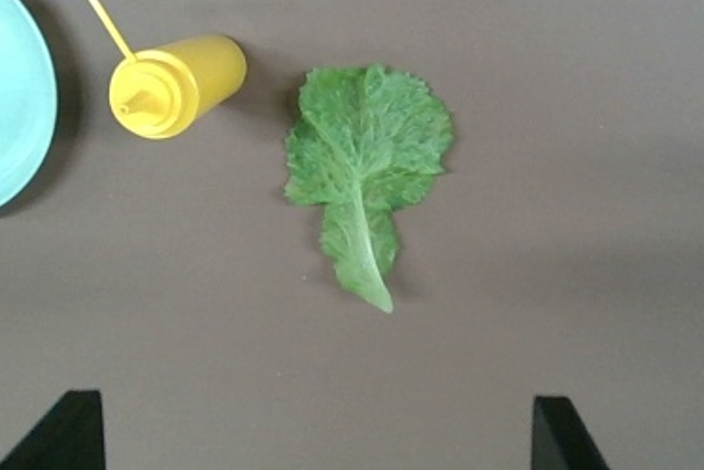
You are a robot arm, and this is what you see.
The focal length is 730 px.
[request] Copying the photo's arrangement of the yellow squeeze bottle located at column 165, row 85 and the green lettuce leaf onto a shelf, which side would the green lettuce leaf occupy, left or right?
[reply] right
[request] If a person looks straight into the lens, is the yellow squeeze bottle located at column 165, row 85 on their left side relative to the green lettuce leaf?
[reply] no
